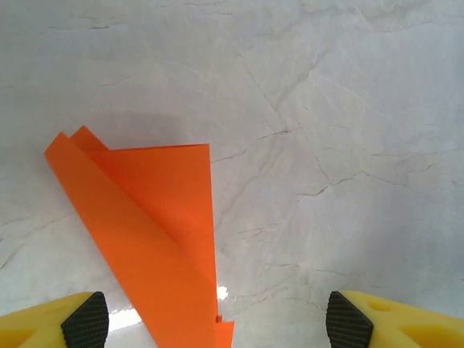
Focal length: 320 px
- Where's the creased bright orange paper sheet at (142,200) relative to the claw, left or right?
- Left, that's it.
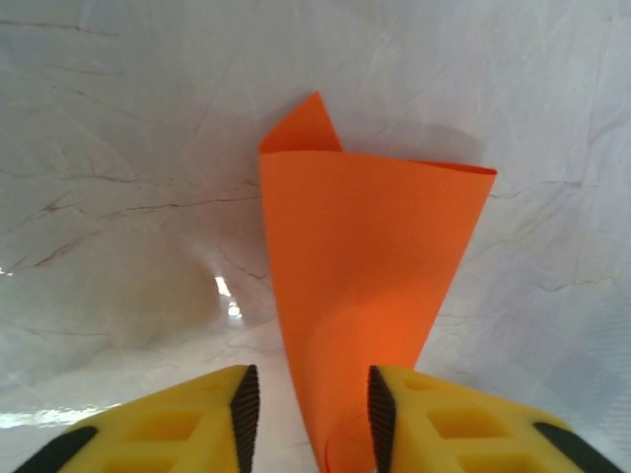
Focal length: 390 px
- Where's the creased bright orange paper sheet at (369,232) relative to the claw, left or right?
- Right, that's it.
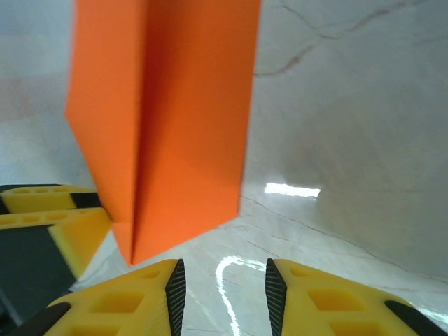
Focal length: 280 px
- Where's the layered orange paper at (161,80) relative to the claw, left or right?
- Left, that's it.
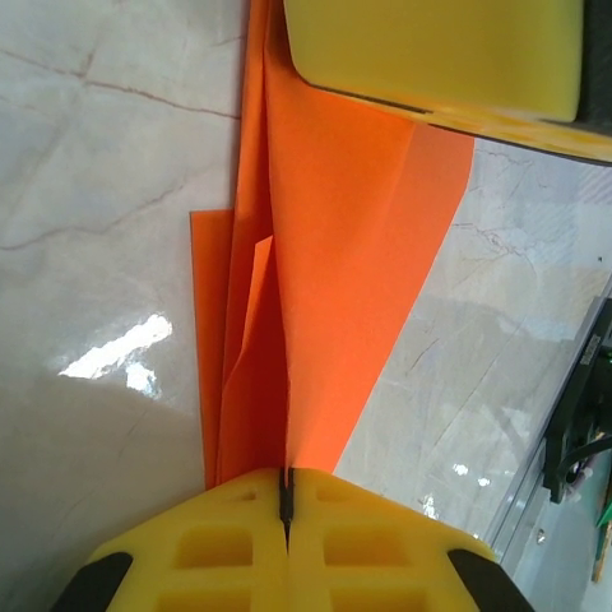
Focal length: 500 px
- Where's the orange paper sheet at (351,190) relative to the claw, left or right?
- Right, that's it.
